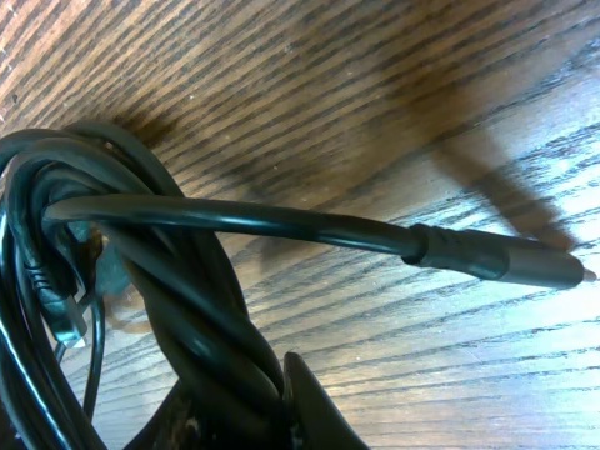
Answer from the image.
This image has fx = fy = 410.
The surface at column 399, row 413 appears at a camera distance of 14.0 cm.
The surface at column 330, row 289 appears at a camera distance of 11.6 cm.
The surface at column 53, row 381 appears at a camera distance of 11.2 cm.
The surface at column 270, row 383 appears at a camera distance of 7.7 cm.
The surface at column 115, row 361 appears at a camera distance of 18.6 cm.
